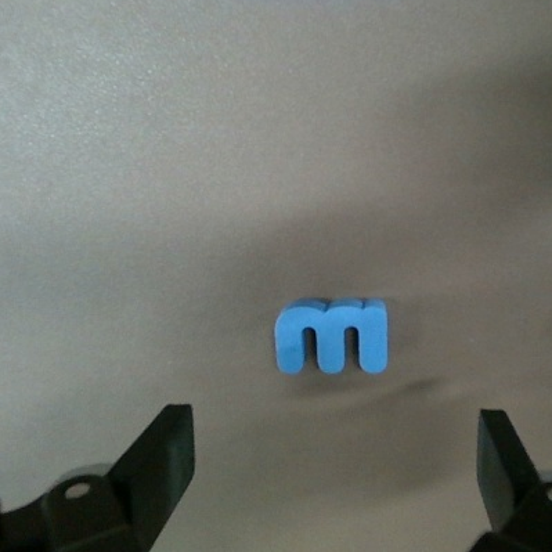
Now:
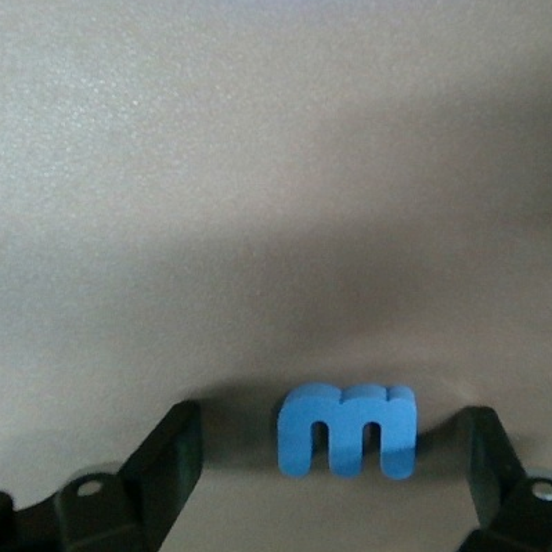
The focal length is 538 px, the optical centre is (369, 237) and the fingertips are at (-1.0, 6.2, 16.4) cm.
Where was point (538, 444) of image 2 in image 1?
[489, 345]
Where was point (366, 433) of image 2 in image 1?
[347, 336]
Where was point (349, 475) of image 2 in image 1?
[334, 370]
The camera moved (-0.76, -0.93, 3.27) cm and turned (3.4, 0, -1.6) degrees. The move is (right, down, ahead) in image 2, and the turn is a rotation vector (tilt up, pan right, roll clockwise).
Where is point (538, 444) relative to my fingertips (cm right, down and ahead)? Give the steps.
Match in image 1: (489, 345)
Lens distortion: small
Without the rotation = (489, 345) rotated by (-3.4, 0, 1.6) degrees = (487, 382)
Parallax in y = 382 - 444 = -62 px
Pixels from centre = 382 - 237 = 145 px
Depth = (focal length · move down - pixels from centre · move ahead) / parallax = (538 · (-0.93) - 145 · 3.27) / (-62) = (-500.34 - 474.15) / (-62) = -974.49 / (-62) = 15.7 cm
Right of the camera = (x - centre x) · depth / focal length = (538 - 369) · 15.7 / 538 = 4.9 cm
Down from the camera = (y - centre y) · depth / focal length = (444 - 237) · 15.7 / 538 = 6.0 cm
From the fingertips = (right, down, depth) - fingertips = (4.9, 6.0, 15.7) - (-1.0, 6.2, 16.4) = (5.9, -0.2, -0.7) cm
Between the fingers? no
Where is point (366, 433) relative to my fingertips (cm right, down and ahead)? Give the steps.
Match in image 1: (347, 336)
Lens distortion: small
Without the rotation = (347, 336) rotated by (-3.4, 0, 1.6) degrees = (343, 369)
Parallax in y = 369 - 433 = -64 px
Pixels from centre = 369 - 237 = 132 px
Depth = (focal length · move down - pixels from centre · move ahead) / parallax = (538 · (-0.93) - 132 · 3.27) / (-64) = (-500.34 - 431.64) / (-64) = -931.98 / (-64) = 14.6 cm
Right of the camera = (x - centre x) · depth / focal length = (366 - 369) · 14.6 / 538 = -0.1 cm
Down from the camera = (y - centre y) · depth / focal length = (433 - 237) · 14.6 / 538 = 5.3 cm
From the fingertips = (right, down, depth) - fingertips = (-0.1, 5.3, 14.6) - (-1.0, 6.2, 16.4) = (0.9, -0.9, -1.8) cm
Between the fingers? yes
